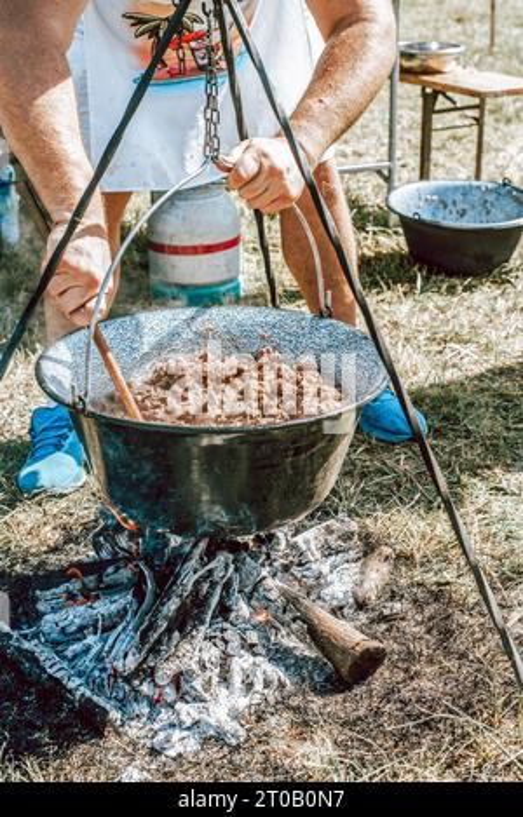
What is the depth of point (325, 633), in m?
2.307
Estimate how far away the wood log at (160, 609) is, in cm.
235.9
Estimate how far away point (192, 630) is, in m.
2.371
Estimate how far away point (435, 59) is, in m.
5.637
